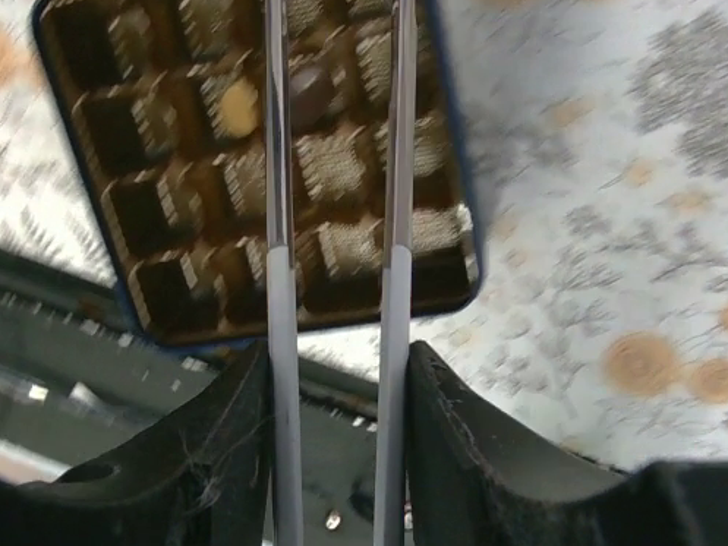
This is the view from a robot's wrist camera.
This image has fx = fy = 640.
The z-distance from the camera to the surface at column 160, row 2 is 0.29 m.
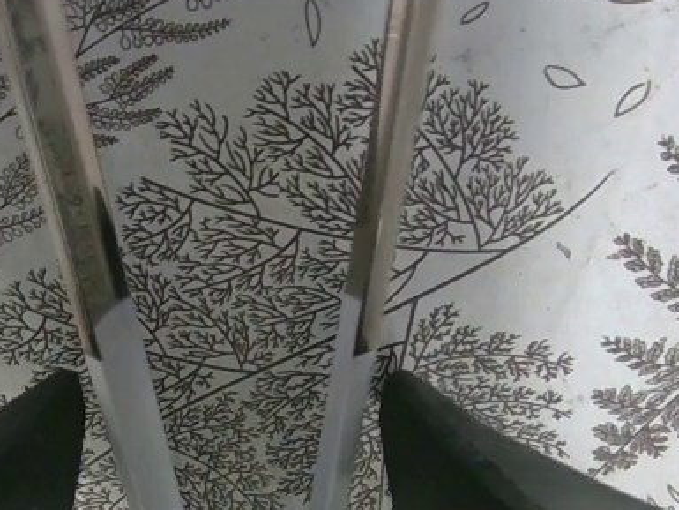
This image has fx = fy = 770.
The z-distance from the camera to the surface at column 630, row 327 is 0.15 m.
